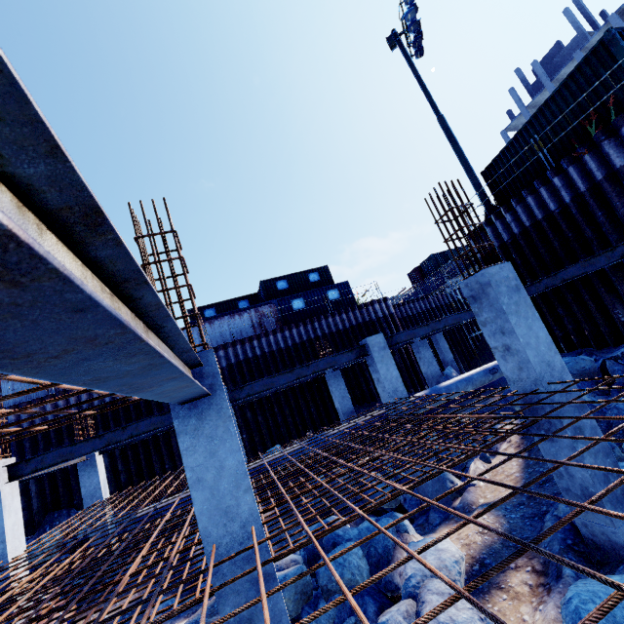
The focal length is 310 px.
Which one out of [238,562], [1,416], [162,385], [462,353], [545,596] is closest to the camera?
[162,385]

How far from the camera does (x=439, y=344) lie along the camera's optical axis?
21.9 meters

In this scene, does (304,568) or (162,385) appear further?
(304,568)

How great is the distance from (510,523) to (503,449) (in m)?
3.83

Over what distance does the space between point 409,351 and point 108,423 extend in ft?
58.4

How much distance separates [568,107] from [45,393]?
27.3 meters

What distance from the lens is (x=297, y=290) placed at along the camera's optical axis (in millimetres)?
25781

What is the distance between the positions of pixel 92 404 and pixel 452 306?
26.9m

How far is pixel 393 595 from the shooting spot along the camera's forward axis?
18.4 feet

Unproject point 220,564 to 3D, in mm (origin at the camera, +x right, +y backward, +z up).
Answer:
(-834, -2854, -2305)

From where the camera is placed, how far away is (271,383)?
8.95 m

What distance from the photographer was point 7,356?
72 cm

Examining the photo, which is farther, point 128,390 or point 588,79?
point 588,79

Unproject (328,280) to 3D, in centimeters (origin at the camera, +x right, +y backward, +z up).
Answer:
(138, -2669, 271)

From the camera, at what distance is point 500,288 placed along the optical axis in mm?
5098

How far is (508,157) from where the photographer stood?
13.3 metres

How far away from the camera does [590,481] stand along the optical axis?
4.43 meters

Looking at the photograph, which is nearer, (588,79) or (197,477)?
(197,477)

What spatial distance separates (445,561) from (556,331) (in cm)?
1016

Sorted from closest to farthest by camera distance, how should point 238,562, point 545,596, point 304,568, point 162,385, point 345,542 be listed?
1. point 162,385
2. point 238,562
3. point 545,596
4. point 304,568
5. point 345,542

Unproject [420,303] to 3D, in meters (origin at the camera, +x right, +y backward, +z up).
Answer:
(9.39, -26.94, 0.72)

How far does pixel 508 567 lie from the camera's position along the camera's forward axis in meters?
5.38

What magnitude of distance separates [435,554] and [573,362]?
7.81 meters
